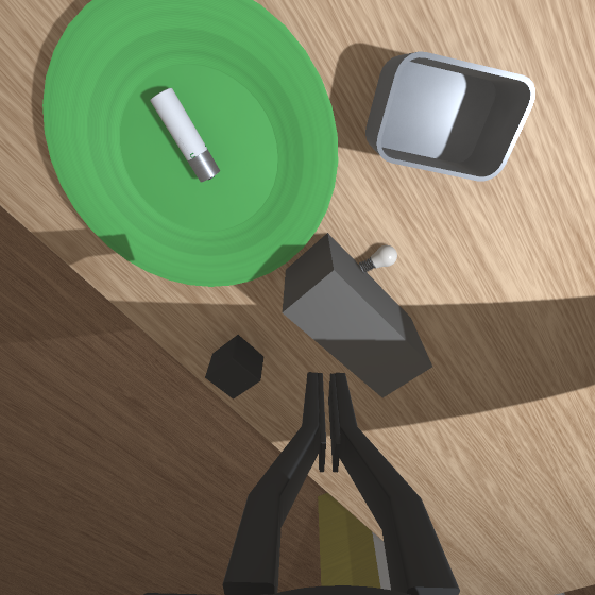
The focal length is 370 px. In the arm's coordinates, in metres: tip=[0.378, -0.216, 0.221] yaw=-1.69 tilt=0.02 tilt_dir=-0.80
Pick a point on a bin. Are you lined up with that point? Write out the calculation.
Bin: at (447, 115)
Going straight down, the gripper lands at: (313, 232)
Offset right in the picture ≈ 0.100 m
Offset up in the picture ≈ 0.088 m
Picture right, in the arm's axes = (cos(yaw), sin(yaw)) = (cos(-1.69), sin(-1.69)) = (-0.119, -0.993)
Picture up, in the arm's axes = (-sin(yaw), cos(yaw)) = (0.993, -0.119)
Move = offset right * picture right + offset up * picture up = 0.100 * (-0.119, -0.993) + 0.088 * (0.993, -0.119) = (0.075, -0.110) m
New position = tip + move = (0.378, -0.216) + (0.075, -0.110) = (0.453, -0.326) m
Length of the move = sqrt(0.075^2 + (-0.110)^2) = 0.133 m
Lined up (within 0.02 m)? 0.133 >= 0.02, so no
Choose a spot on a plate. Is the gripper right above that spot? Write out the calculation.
Plate: at (232, 112)
Going straight down, the gripper lands at: (313, 232)
Offset right in the picture ≈ -0.063 m
Offset up in the picture ≈ 0.089 m
Picture right, in the arm's axes = (cos(yaw), sin(yaw)) = (cos(-1.69), sin(-1.69)) = (-0.119, -0.993)
Picture up, in the arm's axes = (-sin(yaw), cos(yaw)) = (0.993, -0.119)
Move = offset right * picture right + offset up * picture up = -0.063 * (-0.119, -0.993) + 0.089 * (0.993, -0.119) = (0.096, 0.052) m
New position = tip + move = (0.378, -0.216) + (0.096, 0.052) = (0.474, -0.164) m
Length of the move = sqrt(0.096^2 + 0.052^2) = 0.109 m
Lined up (within 0.02 m)? 0.109 >= 0.02, so no
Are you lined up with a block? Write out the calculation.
Block: at (353, 318)
Going straight down, the gripper lands at: (313, 232)
Offset right in the picture ≈ 0.031 m
Offset up in the picture ≈ -0.050 m
Picture right, in the arm's axes = (cos(yaw), sin(yaw)) = (cos(-1.69), sin(-1.69)) = (-0.119, -0.993)
Picture up, in the arm's axes = (-sin(yaw), cos(yaw)) = (0.993, -0.119)
Move = offset right * picture right + offset up * picture up = 0.031 * (-0.119, -0.993) + (-0.050) * (0.993, -0.119) = (-0.053, -0.025) m
New position = tip + move = (0.378, -0.216) + (-0.053, -0.025) = (0.325, -0.241) m
Length of the move = sqrt((-0.053)^2 + (-0.025)^2) = 0.059 m
Lined up (within 0.02 m)? 0.059 >= 0.02, so no
